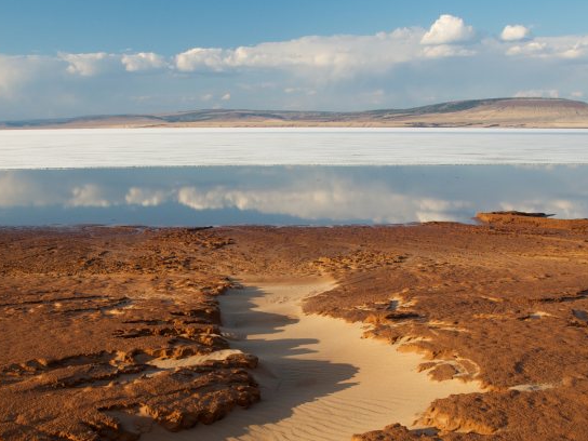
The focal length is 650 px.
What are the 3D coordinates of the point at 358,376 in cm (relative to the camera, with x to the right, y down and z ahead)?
(73, 180, 740)

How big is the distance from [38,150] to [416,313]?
45.5m

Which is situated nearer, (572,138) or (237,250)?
(237,250)

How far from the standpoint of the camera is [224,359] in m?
7.20

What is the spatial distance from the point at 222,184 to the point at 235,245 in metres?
13.7

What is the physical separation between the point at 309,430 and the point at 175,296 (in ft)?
14.4

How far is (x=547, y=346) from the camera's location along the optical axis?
25.7 feet

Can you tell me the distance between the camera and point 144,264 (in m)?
12.9

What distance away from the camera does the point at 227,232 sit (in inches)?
673

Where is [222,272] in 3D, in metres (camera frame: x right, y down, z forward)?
(-1.41, 1.02, 12.43)

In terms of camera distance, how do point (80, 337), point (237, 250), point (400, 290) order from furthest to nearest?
1. point (237, 250)
2. point (400, 290)
3. point (80, 337)

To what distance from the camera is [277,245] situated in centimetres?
1552

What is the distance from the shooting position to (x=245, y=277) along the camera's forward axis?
1220 centimetres

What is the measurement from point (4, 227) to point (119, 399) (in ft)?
43.8

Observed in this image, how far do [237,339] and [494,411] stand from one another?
11.9 feet

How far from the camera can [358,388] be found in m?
7.07

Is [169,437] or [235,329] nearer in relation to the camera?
[169,437]

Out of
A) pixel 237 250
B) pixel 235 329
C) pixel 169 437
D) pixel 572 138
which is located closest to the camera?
pixel 169 437

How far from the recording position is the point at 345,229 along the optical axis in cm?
1807

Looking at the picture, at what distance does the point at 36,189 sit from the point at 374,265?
17.9 metres

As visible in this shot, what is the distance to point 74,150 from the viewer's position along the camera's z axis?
49.2 metres

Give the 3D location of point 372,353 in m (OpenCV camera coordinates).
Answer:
(0.97, 1.67, 8.06)

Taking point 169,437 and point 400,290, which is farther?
point 400,290
